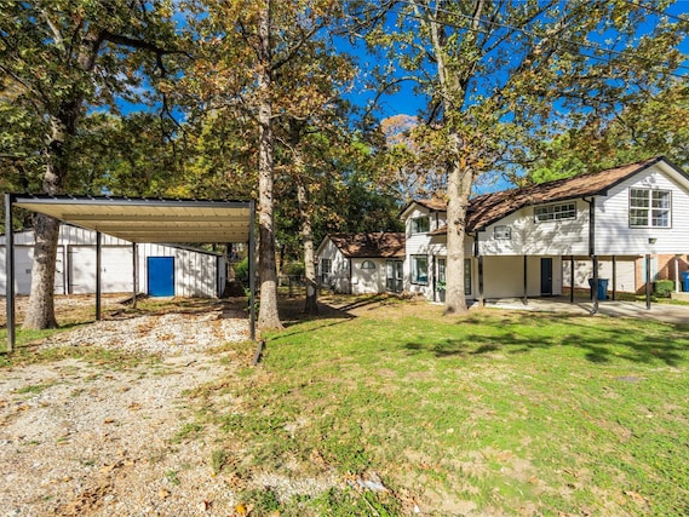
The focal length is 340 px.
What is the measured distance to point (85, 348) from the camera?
7680mm

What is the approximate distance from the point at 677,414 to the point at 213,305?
1495 cm

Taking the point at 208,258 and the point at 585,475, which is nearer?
the point at 585,475

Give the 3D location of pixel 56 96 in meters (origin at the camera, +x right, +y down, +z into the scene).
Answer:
(-6.43, -3.63, 7.68)

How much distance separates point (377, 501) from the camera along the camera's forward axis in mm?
2769

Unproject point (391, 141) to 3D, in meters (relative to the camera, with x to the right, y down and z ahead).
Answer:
(2.34, -5.80, 16.82)

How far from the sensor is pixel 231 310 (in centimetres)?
1389

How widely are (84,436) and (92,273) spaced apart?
1841 centimetres

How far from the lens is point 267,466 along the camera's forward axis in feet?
10.6

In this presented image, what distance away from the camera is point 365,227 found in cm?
2731

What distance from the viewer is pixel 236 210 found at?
307 inches

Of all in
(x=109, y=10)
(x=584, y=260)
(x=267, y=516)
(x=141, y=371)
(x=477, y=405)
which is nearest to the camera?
(x=267, y=516)

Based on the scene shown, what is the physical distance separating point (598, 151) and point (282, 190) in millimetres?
12308

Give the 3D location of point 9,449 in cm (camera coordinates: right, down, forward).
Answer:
(-343, 196, 352)

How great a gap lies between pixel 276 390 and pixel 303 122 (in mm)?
10428

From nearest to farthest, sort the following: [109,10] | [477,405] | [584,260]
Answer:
[477,405] < [109,10] < [584,260]

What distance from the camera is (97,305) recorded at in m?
11.0

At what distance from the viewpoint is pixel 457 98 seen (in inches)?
463

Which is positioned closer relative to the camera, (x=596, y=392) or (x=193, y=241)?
(x=596, y=392)

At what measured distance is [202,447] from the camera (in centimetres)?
358

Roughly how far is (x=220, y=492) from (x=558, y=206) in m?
15.1

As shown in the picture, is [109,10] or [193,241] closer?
[109,10]

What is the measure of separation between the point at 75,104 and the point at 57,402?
8.12 meters
